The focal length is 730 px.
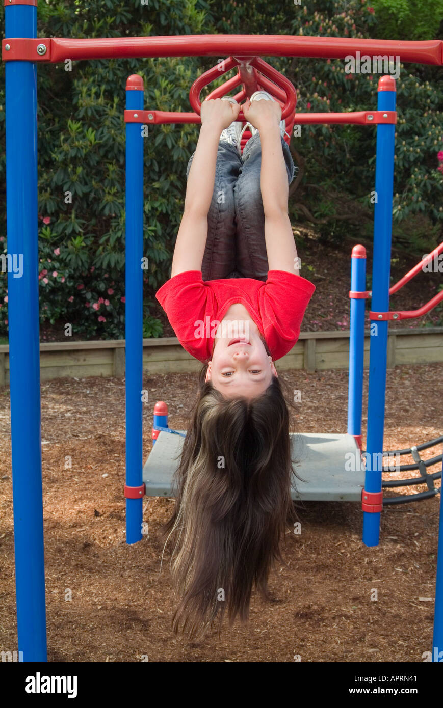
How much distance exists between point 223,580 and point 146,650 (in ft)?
2.40

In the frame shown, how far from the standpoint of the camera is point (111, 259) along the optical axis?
632 centimetres

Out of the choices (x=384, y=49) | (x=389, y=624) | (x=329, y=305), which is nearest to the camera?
(x=384, y=49)

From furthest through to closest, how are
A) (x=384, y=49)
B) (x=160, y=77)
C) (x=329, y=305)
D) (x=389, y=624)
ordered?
1. (x=329, y=305)
2. (x=160, y=77)
3. (x=389, y=624)
4. (x=384, y=49)

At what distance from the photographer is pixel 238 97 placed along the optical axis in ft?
10.5

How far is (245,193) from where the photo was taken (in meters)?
2.51

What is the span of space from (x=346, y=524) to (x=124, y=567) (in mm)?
1203

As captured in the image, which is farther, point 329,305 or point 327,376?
point 329,305

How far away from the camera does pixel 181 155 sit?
6.29 m

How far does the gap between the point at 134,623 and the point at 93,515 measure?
3.34 ft

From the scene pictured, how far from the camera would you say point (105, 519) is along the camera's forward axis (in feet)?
12.6

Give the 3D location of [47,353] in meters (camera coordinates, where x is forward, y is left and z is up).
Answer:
(6.14, 1.46, 0.00)

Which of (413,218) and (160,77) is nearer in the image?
(160,77)

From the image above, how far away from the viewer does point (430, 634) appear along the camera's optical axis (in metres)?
2.88

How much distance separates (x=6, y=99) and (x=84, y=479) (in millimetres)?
2920

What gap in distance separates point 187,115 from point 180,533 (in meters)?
1.91

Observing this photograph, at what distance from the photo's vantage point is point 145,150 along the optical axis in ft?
21.1

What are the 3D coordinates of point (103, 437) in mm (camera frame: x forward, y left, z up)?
(5152, 833, -587)

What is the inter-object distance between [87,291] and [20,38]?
4.94 metres

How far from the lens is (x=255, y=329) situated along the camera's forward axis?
7.22 ft

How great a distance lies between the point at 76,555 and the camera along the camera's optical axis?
3.45 m

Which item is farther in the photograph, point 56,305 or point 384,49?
point 56,305
